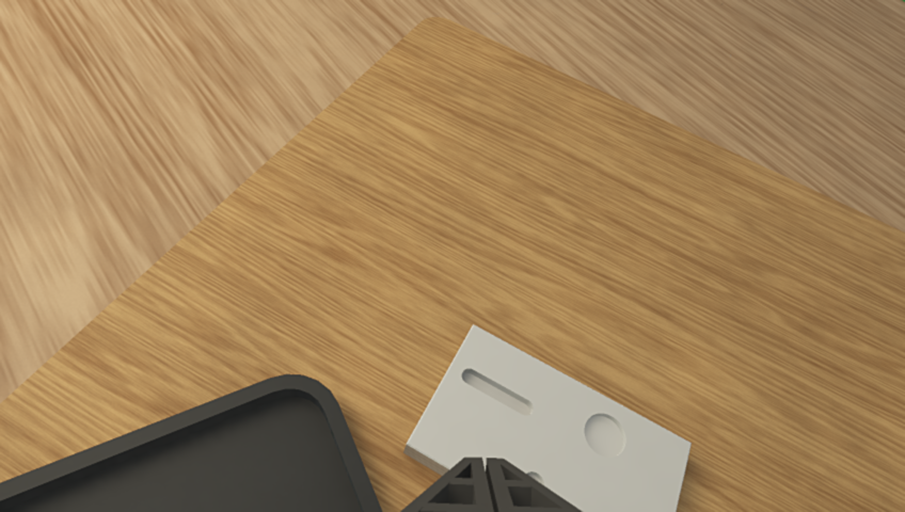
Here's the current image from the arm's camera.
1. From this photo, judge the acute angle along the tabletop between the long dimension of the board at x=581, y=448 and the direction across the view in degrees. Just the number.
27
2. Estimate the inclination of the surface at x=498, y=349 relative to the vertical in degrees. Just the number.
90
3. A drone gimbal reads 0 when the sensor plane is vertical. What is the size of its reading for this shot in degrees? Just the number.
55
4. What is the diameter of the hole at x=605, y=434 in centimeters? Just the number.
2
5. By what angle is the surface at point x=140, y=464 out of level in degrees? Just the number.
0
